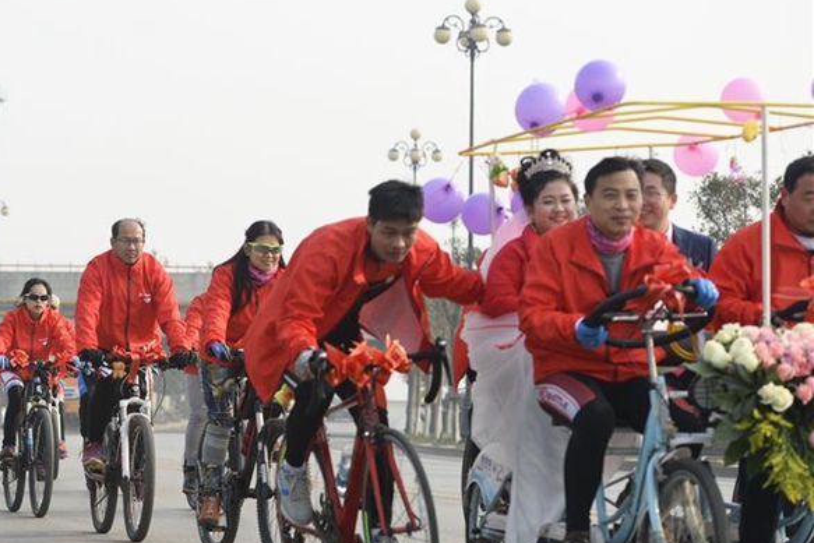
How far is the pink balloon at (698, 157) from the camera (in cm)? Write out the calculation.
Edges: (672, 156), (719, 156)
Physical size: about 32.2 cm
Apparent size = 719 - 672 = 47 px
Focal length: about 1940 px
Depth = focal length * physical size / apparent size = 1940 * 32.2 / 47 = 1329.1 cm
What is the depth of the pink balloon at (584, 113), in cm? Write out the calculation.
Edges: (566, 100), (607, 127)
Physical size: about 32.9 cm
Apparent size = sqrt((607 - 566)^2 + (127 - 100)^2) = 49 px
Depth = focal length * physical size / apparent size = 1940 * 32.9 / 49 = 1302.6 cm
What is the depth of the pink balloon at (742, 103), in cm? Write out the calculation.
Edges: (741, 76), (741, 124)
Physical size: about 29.6 cm
Apparent size = 124 - 76 = 48 px
Depth = focal length * physical size / apparent size = 1940 * 29.6 / 48 = 1196.3 cm
